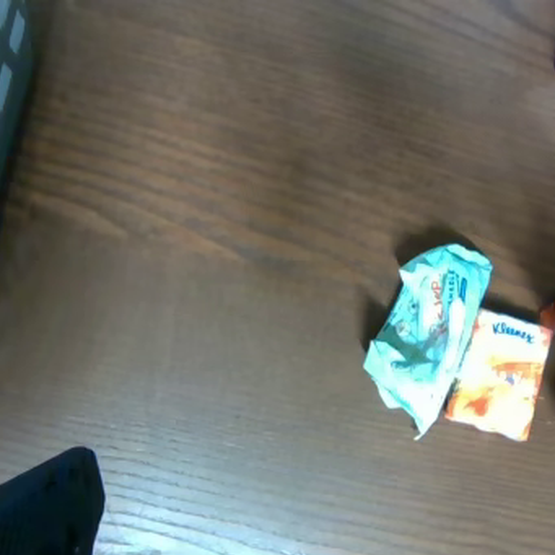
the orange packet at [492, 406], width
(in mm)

50 millimeters

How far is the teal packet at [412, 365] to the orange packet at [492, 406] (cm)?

6.0 centimeters

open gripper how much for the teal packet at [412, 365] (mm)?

49 millimeters

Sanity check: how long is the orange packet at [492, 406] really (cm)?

7.4 centimeters

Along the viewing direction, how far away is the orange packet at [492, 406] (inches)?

12.8 inches

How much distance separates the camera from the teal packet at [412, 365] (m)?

0.308 meters

